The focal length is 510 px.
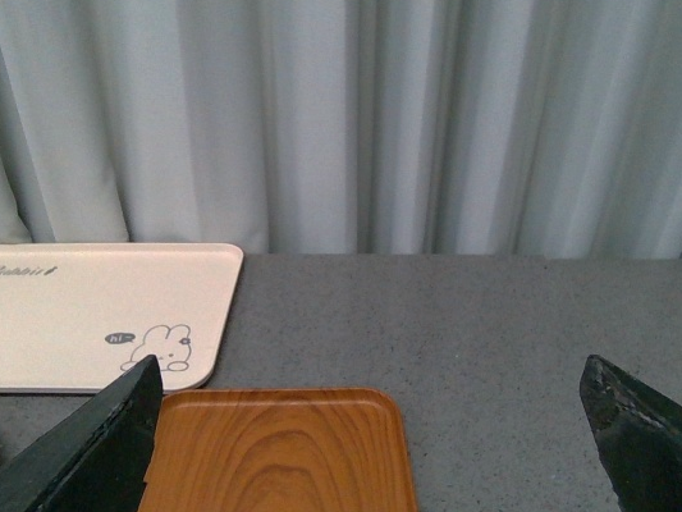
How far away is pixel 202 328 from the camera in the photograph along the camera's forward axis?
0.554 metres

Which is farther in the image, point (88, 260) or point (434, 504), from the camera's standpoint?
point (88, 260)

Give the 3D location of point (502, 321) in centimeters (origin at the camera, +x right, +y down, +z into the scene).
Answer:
(18.0, 7.4, 57.8)

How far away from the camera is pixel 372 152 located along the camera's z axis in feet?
2.181

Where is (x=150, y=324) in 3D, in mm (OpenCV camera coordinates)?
(-213, 76, 559)

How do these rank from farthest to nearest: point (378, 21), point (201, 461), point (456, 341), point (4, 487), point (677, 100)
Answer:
1. point (677, 100)
2. point (378, 21)
3. point (456, 341)
4. point (201, 461)
5. point (4, 487)

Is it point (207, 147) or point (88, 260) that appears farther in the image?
point (88, 260)

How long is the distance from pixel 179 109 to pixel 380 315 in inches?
13.16

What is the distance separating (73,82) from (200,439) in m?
0.426

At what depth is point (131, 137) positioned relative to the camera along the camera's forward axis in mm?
616

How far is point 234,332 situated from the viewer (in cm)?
55.5

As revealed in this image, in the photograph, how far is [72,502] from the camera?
0.069m

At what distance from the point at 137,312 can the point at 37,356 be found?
0.361ft

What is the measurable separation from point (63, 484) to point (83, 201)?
2.159ft

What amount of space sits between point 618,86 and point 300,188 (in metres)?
0.398

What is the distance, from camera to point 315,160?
0.640m

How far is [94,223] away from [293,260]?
0.272 metres

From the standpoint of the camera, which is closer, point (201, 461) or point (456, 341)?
point (201, 461)

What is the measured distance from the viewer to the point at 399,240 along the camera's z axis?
2.318 ft

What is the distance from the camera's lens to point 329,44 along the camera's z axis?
0.565 meters

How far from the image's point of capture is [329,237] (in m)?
0.697

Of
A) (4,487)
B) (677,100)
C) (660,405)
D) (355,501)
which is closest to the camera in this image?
(4,487)

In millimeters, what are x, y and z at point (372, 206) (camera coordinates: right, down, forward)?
(43, -68, 701)
